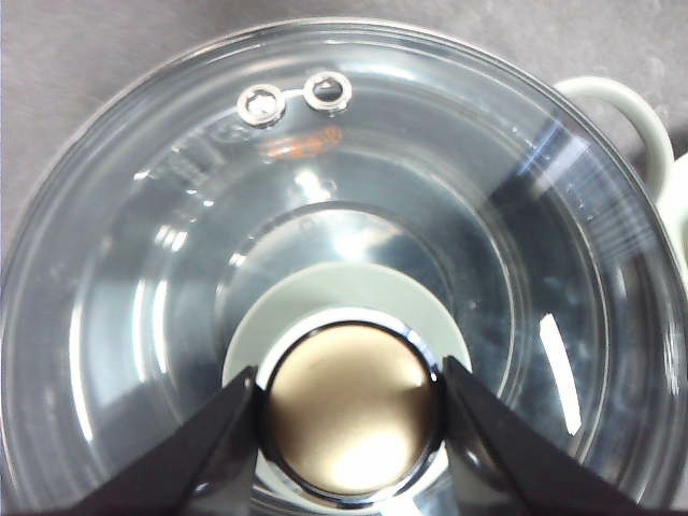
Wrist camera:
What's the as-the-crow-flies distance from the surface at (x=477, y=442) to the surface at (x=454, y=274)?
191 mm
Could you work out the distance between the surface at (x=440, y=309) and the surface at (x=639, y=423)?
118 mm
At what distance from the camera does the surface at (x=285, y=263) appear?
246 mm
What's the camera's distance to the surface at (x=663, y=67)?
331 mm
